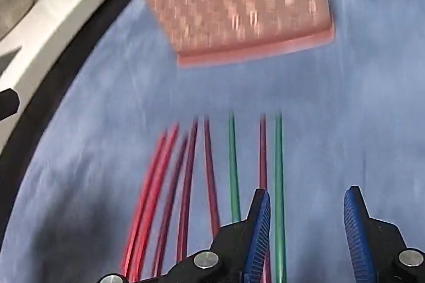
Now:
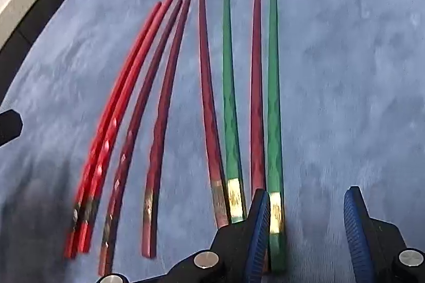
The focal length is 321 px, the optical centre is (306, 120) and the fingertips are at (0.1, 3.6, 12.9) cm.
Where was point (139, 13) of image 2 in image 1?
[146, 140]
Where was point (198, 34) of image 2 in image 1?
[206, 185]
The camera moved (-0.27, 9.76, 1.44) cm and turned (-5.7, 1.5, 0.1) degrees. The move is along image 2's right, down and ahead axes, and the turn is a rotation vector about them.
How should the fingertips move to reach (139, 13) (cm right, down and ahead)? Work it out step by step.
Match in image 1: (146, 140)
Lens distortion: too large to triangulate
Depth ≈ 27.9 cm
Right of the camera ≈ -16.8 cm
Down from the camera ≈ -10.9 cm
Offset = (right, down, depth) - fingertips = (-16.8, -10.9, 27.9) - (0.1, 3.6, 12.9) = (-16.9, -14.5, 15.0) cm
Between the fingers? no
